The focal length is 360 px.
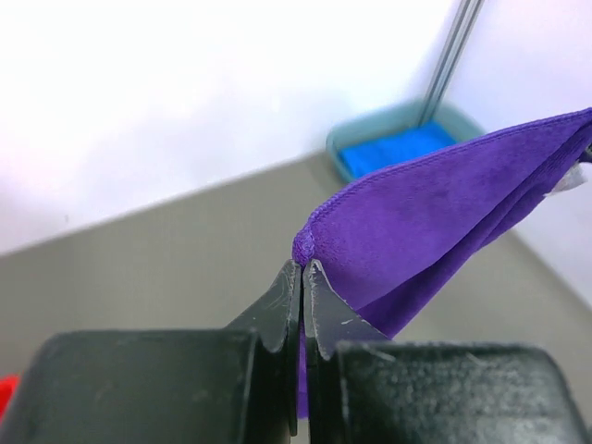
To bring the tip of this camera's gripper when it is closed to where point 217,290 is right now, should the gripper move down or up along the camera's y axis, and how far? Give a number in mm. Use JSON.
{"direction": "down", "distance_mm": 103}

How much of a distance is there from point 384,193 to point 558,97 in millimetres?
677

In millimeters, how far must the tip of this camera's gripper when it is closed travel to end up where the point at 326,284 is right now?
33

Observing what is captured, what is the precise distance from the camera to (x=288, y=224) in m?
0.74

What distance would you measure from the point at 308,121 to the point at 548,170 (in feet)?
2.01

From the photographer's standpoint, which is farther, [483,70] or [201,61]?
[483,70]

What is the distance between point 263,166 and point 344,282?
661 millimetres

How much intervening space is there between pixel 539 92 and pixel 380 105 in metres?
0.32

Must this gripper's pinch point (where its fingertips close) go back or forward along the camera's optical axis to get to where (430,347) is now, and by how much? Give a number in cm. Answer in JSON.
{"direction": "back", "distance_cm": 11.6}

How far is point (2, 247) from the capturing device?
25.74 inches

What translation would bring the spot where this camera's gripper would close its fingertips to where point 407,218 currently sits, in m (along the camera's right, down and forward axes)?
(0.056, -0.021, 0.043)

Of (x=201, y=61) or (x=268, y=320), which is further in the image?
(x=201, y=61)

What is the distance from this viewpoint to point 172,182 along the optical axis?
2.395ft

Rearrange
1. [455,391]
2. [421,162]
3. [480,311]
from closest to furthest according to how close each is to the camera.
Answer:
[455,391], [421,162], [480,311]

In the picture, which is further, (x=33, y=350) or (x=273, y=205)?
(x=273, y=205)

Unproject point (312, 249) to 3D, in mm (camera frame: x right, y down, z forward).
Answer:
(5, 11, 149)

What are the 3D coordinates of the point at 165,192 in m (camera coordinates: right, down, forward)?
(-0.278, -0.061, 0.739)

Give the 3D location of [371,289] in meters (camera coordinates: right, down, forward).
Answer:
(0.039, 0.037, 0.200)

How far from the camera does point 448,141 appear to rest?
2.834 ft

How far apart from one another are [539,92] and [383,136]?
322mm

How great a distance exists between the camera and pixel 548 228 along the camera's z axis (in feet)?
2.42

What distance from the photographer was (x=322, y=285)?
115 mm

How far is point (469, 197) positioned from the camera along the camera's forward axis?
20.5 centimetres

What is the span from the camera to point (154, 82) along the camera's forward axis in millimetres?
566

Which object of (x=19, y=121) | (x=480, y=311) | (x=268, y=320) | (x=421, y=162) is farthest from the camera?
(x=480, y=311)

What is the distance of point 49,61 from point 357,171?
56.0 centimetres

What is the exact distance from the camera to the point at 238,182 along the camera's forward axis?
801mm
